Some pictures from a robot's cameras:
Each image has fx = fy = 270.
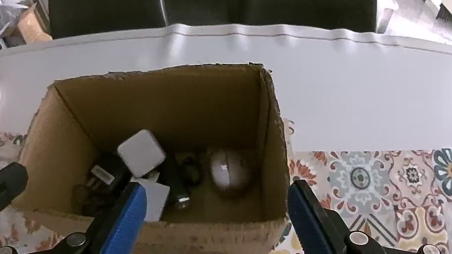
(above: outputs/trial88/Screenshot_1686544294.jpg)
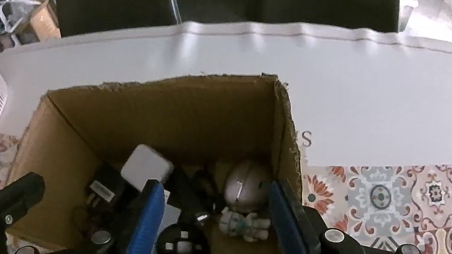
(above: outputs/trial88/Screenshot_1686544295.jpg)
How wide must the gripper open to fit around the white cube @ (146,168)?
Looks like 1.8 in.
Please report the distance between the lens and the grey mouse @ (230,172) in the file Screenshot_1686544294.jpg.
Approximately 12.0 in.
